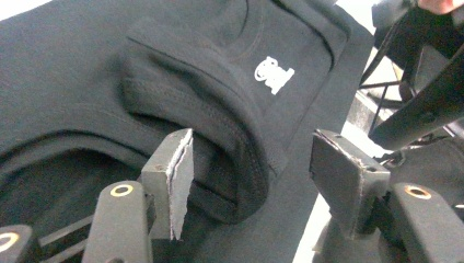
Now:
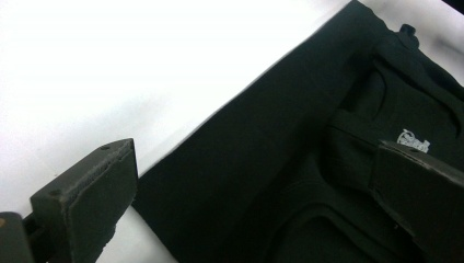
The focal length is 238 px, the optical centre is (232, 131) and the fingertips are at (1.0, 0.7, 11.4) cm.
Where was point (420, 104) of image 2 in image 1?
[290, 29]
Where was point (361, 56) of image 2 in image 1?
out of view
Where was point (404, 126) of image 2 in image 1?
[268, 53]
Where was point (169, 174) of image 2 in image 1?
out of view
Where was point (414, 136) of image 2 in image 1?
[277, 64]
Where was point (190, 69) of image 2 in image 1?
out of view
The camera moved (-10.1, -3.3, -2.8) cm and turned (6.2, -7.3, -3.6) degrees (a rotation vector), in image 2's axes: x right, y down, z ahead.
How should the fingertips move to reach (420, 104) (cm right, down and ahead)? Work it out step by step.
In image 1: (290, 29)
Lens distortion: small
Without the rotation = (290, 29) rotated by (-6.2, 7.3, 3.6) degrees = (326, 60)
Disparity in x = 326 − 420 = -94 px
Pixels from centre = 326 − 232 = 94 px
Depth = (focal length × move right − pixels from centre × move ahead) / disparity = (238 × (-10.1) − 94 × (-2.8)) / (-94) = (-2403.8 − (-263.2)) / (-94) = -2140.6 / (-94) = 22.8 cm
Right of the camera ≈ 18.3 cm
Down from the camera ≈ -2.6 cm
From the fingertips = (right, down, depth) − fingertips = (18.3, -2.6, 22.8) − (1.0, 0.7, 11.4) = (17.3, -3.3, 11.4) cm
Between the fingers? no
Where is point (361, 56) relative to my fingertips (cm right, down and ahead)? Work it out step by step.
In image 1: out of view, so can't triangulate
Depth ≈ 26.8 cm
Right of the camera ≈ 14.7 cm
Down from the camera ≈ -8.5 cm
From the fingertips = (right, down, depth) − fingertips = (14.7, -8.5, 26.8) − (1.0, 0.7, 11.4) = (13.7, -9.2, 15.4) cm
Between the fingers? no
